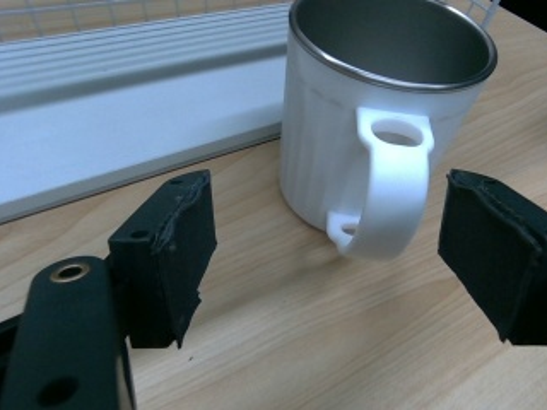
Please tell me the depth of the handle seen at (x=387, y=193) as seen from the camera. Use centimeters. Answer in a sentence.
The depth is 12.3 centimetres.

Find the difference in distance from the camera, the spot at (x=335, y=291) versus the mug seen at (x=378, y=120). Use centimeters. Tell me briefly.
Approximately 5.1 centimetres.

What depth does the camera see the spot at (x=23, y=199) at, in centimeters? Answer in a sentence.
I'd estimate 19.6 centimetres.

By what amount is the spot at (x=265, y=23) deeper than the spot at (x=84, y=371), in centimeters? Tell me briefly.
Just about 26.7 centimetres.

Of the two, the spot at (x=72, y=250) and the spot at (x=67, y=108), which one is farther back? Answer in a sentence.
The spot at (x=67, y=108) is farther.

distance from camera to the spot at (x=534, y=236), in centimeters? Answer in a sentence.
It's about 7.1 centimetres away.

